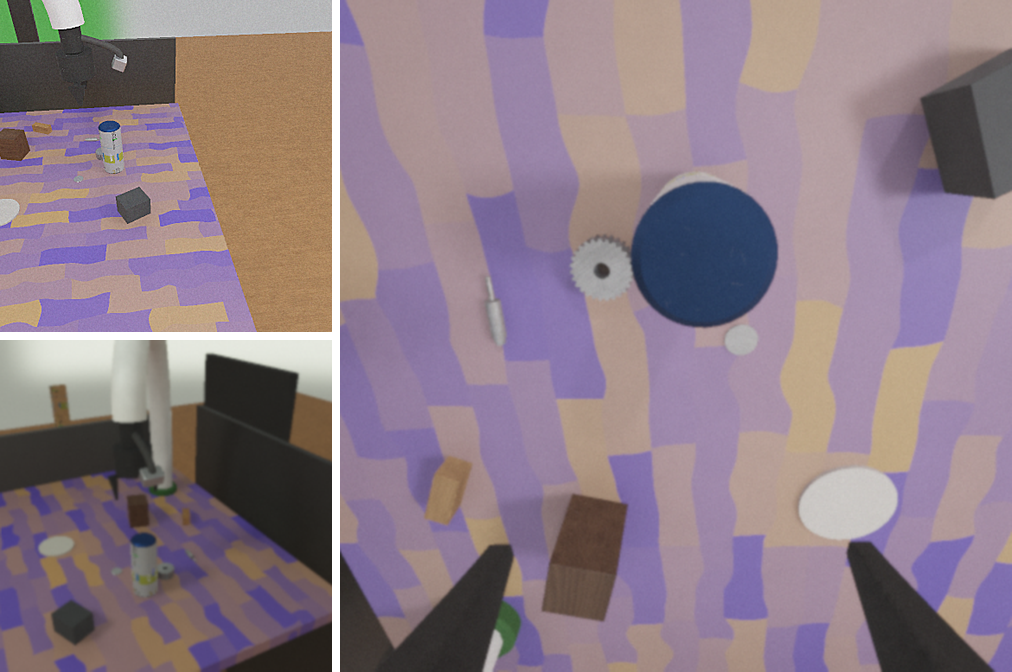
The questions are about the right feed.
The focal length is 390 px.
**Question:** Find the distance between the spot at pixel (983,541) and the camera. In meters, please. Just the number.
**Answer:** 0.378

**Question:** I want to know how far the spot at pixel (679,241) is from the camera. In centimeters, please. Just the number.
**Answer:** 13.5

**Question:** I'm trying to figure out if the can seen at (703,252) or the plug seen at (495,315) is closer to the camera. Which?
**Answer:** can

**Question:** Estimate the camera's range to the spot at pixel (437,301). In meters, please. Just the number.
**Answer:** 0.288

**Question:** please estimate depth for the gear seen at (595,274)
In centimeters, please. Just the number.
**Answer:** 26.0

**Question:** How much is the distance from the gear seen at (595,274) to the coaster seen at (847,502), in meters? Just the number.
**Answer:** 0.297

